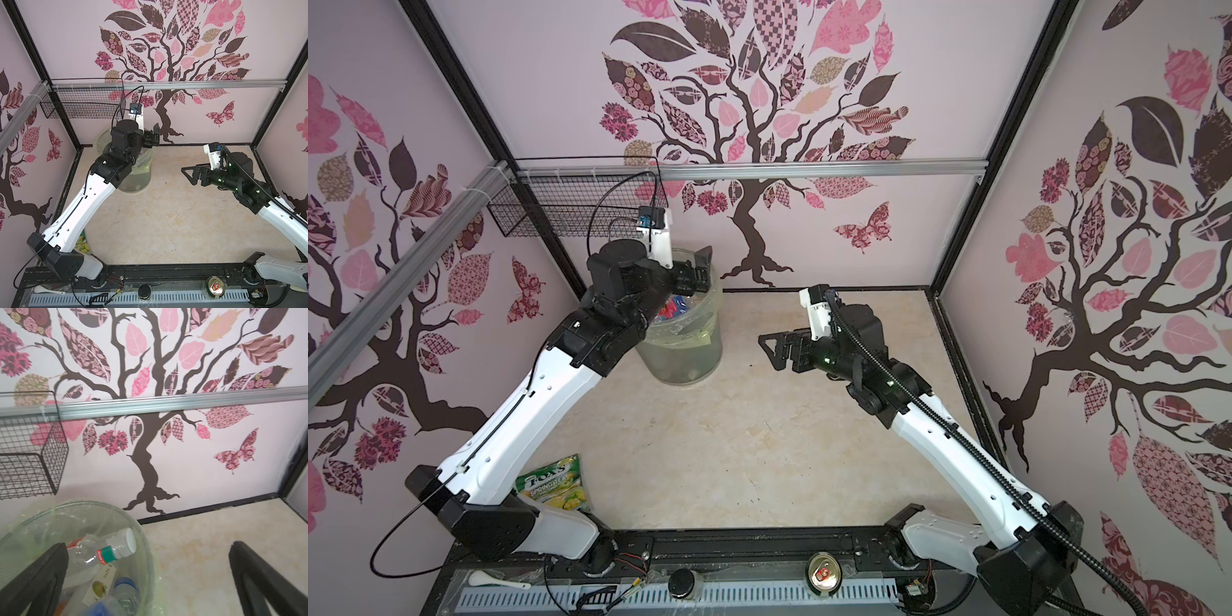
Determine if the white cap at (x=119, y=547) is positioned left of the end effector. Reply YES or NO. YES
